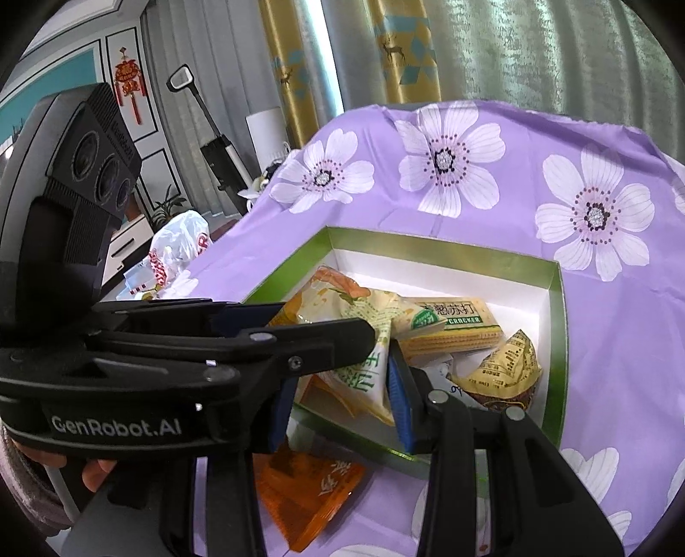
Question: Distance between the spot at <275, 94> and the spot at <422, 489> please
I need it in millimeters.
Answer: 1438

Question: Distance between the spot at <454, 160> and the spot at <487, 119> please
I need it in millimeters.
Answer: 107

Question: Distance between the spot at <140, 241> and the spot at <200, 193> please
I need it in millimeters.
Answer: 659

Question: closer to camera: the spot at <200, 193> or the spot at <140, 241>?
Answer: spot at <140, 241>

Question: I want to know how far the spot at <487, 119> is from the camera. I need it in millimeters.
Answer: 349

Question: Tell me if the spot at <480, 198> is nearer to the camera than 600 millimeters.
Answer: yep

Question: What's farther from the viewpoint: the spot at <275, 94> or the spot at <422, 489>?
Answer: spot at <275, 94>

